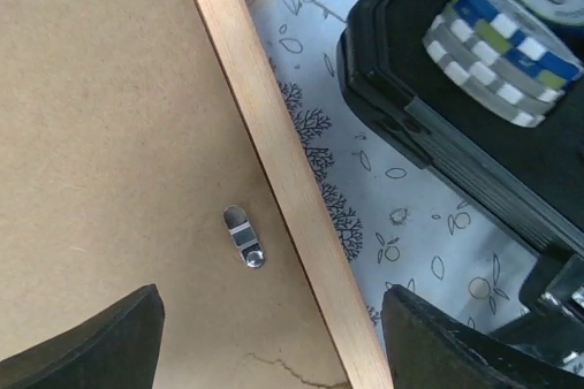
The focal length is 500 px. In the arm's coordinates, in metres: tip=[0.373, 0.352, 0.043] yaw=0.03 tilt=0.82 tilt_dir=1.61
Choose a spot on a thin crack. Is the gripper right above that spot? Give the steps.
Thin crack: at (280, 361)
Where the gripper would land: (272, 278)
Error right in the image: about 0.003 m
Error up in the image: about -0.032 m
Image right, in the arm's axes = (cos(yaw), sin(yaw)) = (cos(0.03), sin(0.03)) = (1.000, 0.030)
Image up, in the arm's axes = (-sin(yaw), cos(yaw)) = (-0.030, 1.000)
Move = error right * image right + error up * image up = 0.003 * (1.000, 0.030) + (-0.032) * (-0.030, 1.000) = (0.004, -0.032) m
Goal = tip + move = (0.373, 0.352) + (0.004, -0.032) = (0.377, 0.320) m
Distance to move = sqrt(0.004^2 + (-0.032)^2) = 0.032 m
Lined up (within 0.02 m)? 0.032 >= 0.02, so no
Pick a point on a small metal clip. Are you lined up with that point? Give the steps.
Small metal clip: at (236, 218)
Where the gripper would land: (272, 278)
Error right in the image: about -0.012 m
Error up in the image: about 0.022 m
Image right, in the arm's axes = (cos(yaw), sin(yaw)) = (cos(0.03), sin(0.03)) = (1.000, 0.030)
Image up, in the arm's axes = (-sin(yaw), cos(yaw)) = (-0.030, 1.000)
Move = error right * image right + error up * image up = -0.012 * (1.000, 0.030) + 0.022 * (-0.030, 1.000) = (-0.013, 0.022) m
Goal = tip + move = (0.373, 0.352) + (-0.013, 0.022) = (0.360, 0.374) m
Distance to move = sqrt((-0.013)^2 + 0.022^2) = 0.026 m
Lined up (within 0.02 m)? 0.026 >= 0.02, so no
